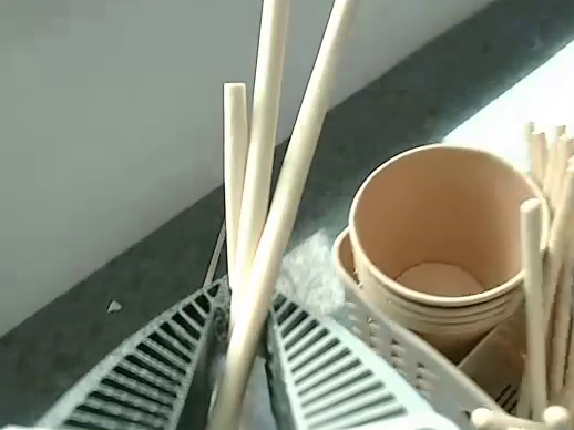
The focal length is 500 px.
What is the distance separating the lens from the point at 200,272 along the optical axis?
17.04 inches

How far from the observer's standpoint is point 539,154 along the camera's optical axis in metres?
0.199

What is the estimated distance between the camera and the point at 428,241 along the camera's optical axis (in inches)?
10.52

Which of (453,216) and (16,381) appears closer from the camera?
(453,216)

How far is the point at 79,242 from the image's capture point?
425 millimetres

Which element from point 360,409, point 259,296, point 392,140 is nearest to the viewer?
point 360,409

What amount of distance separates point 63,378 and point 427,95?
419 millimetres

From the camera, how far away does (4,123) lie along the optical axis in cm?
32.6

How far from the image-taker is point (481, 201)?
233mm

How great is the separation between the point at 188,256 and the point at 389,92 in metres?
0.261

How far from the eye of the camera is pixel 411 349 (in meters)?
0.211

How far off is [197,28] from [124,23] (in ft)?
0.189

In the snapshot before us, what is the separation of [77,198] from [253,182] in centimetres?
31.3

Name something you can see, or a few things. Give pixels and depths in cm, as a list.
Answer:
- stacked paper cups [436,226]: 25.9 cm

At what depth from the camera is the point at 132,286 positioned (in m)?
0.438

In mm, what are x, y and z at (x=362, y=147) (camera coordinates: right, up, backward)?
(72, 64, -480)

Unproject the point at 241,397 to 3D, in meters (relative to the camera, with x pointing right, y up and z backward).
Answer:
(-0.011, -0.042, -0.115)

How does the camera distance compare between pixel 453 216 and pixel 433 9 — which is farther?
pixel 433 9
